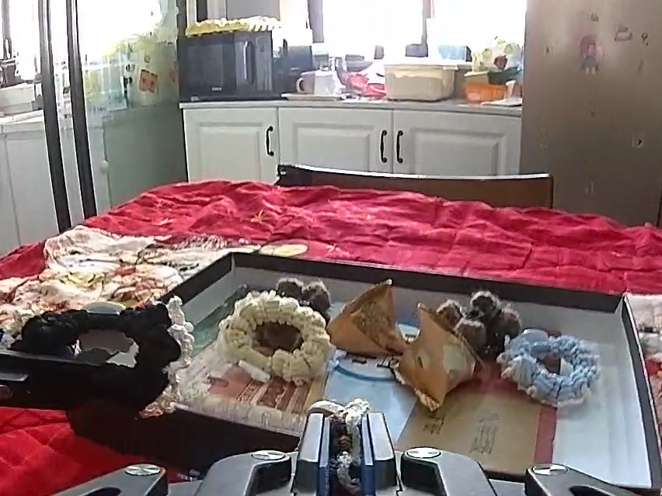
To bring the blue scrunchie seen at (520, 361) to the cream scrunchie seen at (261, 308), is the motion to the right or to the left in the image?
Left
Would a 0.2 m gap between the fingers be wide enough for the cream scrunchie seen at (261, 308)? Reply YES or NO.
YES
